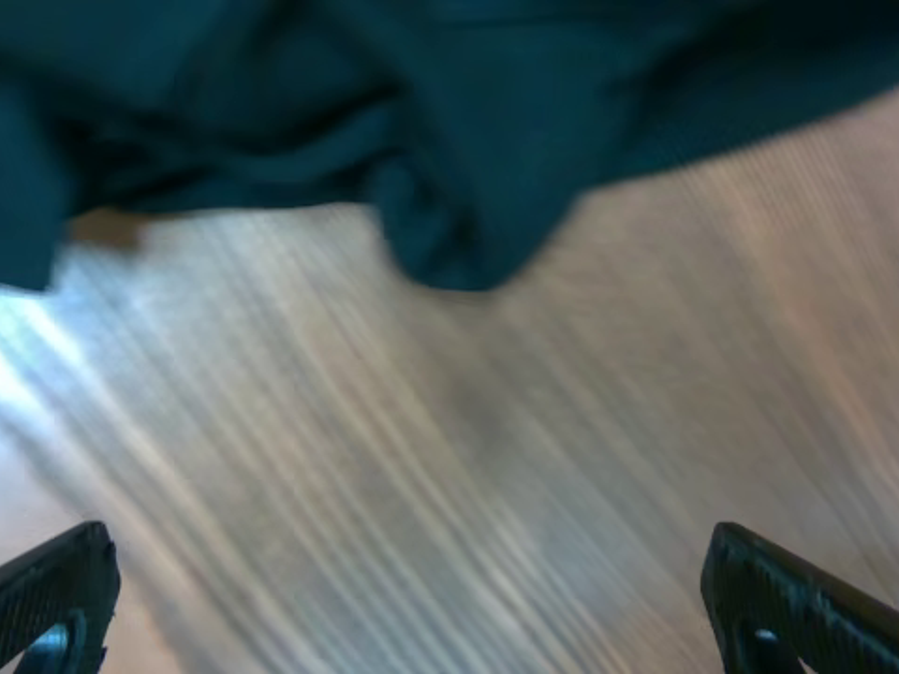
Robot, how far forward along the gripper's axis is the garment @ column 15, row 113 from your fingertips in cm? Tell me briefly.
11.1 cm or so.

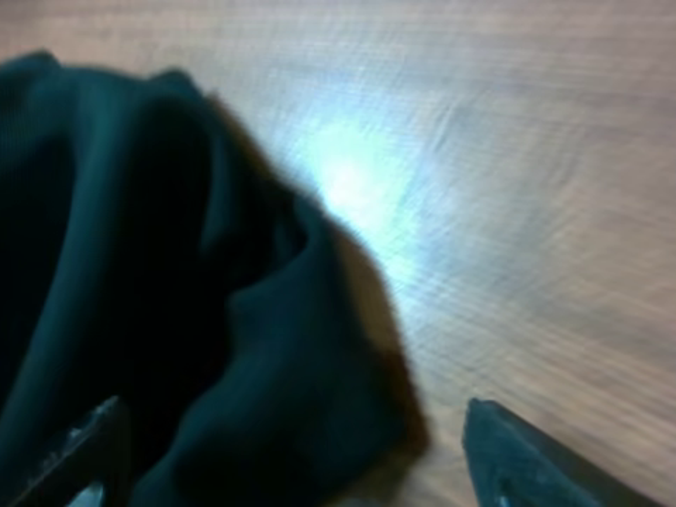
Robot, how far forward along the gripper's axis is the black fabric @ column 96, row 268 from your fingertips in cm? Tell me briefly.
4.0 cm or so.

